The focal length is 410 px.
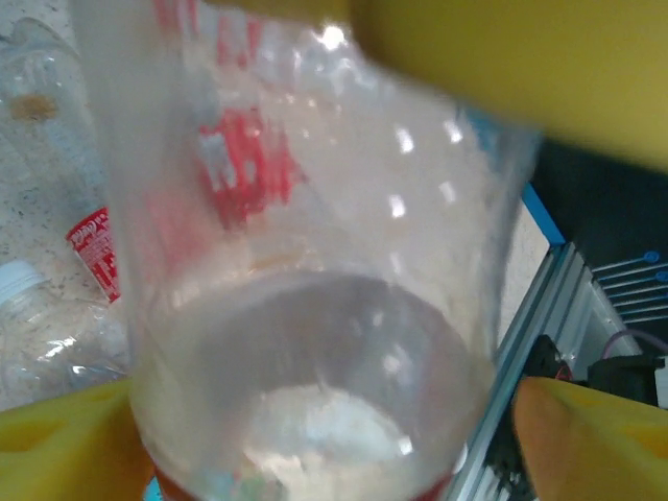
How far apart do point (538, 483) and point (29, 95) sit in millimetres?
338

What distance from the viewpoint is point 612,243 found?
0.62 metres

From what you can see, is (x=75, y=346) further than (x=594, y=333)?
No

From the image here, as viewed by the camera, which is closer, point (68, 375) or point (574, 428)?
point (574, 428)

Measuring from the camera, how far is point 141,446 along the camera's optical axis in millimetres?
84

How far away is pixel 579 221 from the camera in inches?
25.11

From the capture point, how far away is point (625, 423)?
68 millimetres

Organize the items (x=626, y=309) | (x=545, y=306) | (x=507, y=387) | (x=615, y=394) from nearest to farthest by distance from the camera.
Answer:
(x=615, y=394)
(x=507, y=387)
(x=545, y=306)
(x=626, y=309)

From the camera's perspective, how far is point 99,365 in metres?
0.24

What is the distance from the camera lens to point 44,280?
0.24m

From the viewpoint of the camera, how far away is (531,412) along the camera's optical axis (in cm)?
8.4

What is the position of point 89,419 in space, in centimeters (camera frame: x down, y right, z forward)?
(2.9, -4.3, 7.0)

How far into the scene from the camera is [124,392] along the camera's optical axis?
0.08 meters

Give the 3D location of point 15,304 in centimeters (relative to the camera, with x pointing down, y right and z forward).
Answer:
(3.1, -18.2, 23.0)

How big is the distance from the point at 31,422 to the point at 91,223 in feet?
0.56

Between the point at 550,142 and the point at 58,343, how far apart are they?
2.125 feet

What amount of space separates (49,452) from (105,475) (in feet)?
0.05

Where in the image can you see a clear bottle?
[313,313]
